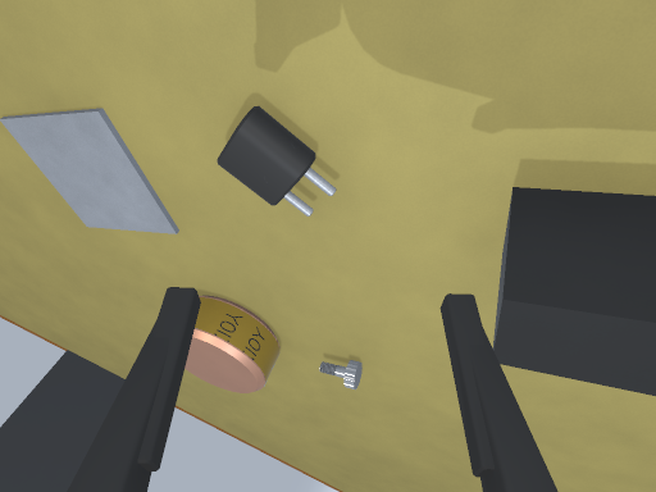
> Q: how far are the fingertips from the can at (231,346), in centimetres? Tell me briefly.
Around 18.6 cm, I'd say.
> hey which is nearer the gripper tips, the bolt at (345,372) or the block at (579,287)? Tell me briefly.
The block, it's closer.
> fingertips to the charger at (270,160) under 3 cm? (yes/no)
no
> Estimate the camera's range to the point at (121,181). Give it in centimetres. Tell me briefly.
Roughly 23.8 cm.
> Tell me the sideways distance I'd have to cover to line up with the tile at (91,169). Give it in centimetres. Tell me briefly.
Should be 13.6 cm left.
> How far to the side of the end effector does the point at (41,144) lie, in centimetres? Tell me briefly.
Something like 16.4 cm left.
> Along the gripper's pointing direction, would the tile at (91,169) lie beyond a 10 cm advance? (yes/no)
yes
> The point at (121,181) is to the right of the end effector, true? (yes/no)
no
